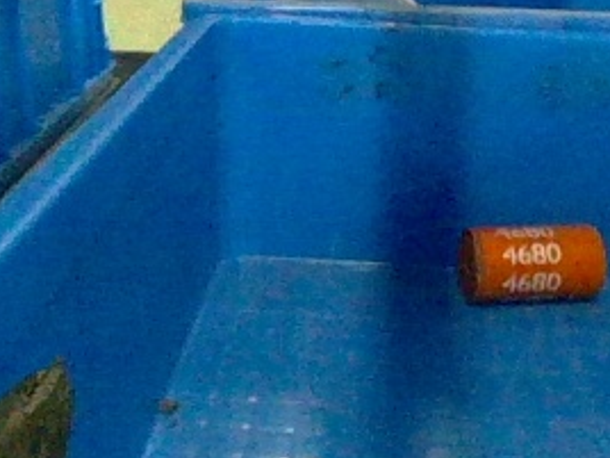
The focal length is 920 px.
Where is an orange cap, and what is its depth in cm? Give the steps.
Location: (506, 263)
Endpoints: (460, 266), (605, 261)
Size in pixels = √((605 − 460)² + (266 − 261)²) = 145 px
Real size ≈ 8.6 cm
Distance from the camera = focal length × real size ÷ size in pixels = 920 × 8.6 ÷ 145 = 54.6 cm
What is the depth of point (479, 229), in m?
0.540
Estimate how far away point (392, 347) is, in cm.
49.8
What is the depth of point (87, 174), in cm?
31.1
